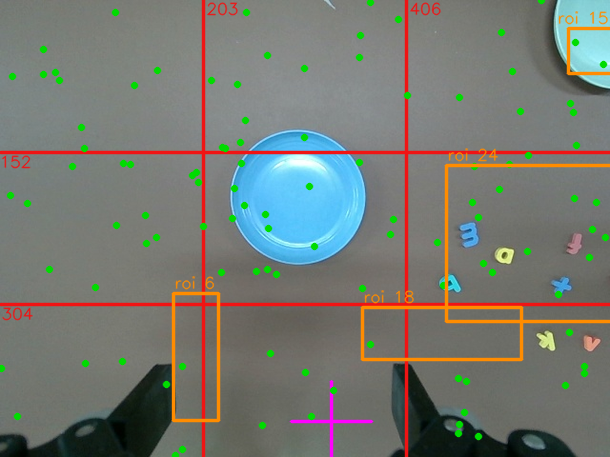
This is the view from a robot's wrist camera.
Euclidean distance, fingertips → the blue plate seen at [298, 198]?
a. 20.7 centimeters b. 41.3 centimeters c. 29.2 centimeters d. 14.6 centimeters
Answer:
b
